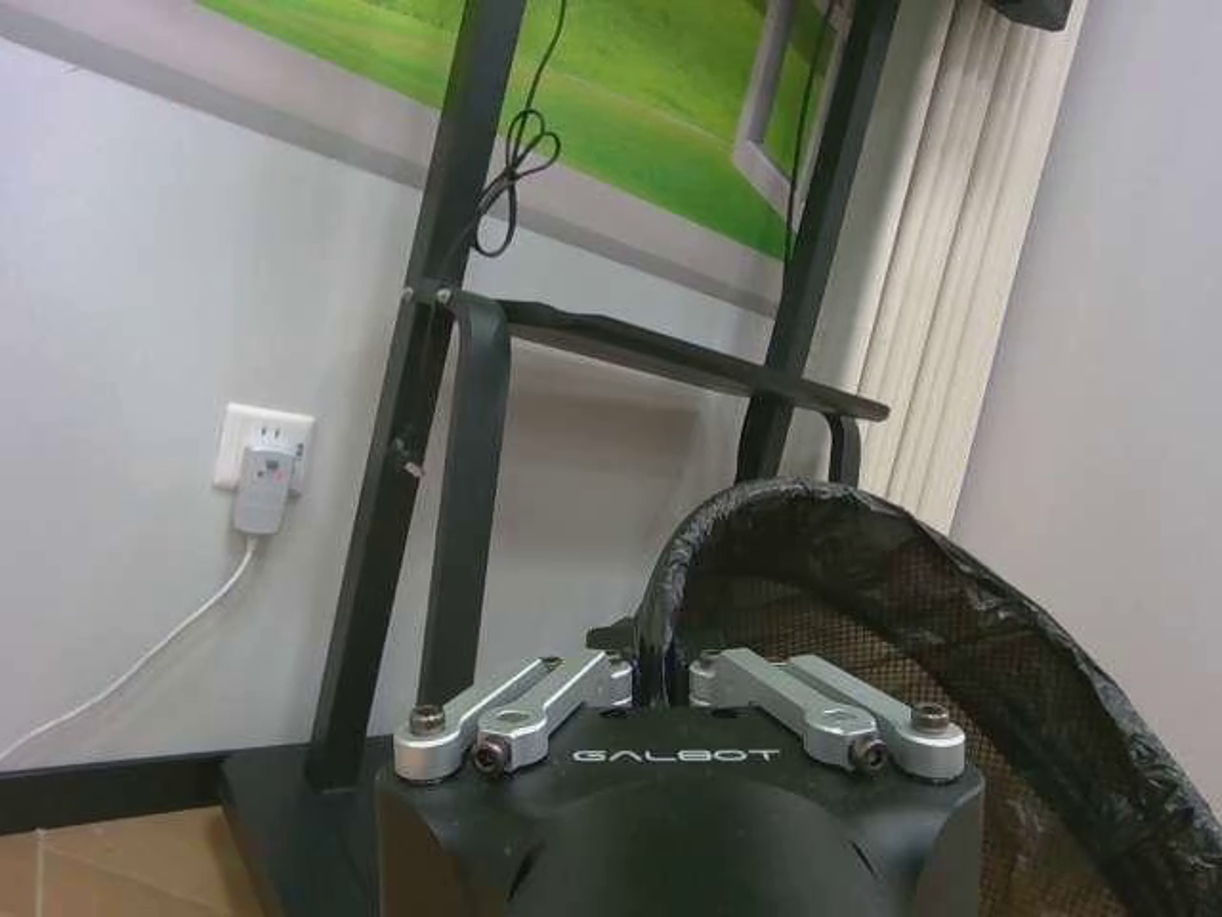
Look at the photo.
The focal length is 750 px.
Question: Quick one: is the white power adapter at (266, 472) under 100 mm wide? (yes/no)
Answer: Yes.

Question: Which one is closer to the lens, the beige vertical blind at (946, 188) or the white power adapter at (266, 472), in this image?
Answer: white power adapter

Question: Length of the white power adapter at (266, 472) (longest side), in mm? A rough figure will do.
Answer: 87

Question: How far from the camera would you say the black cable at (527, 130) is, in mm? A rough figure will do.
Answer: 848

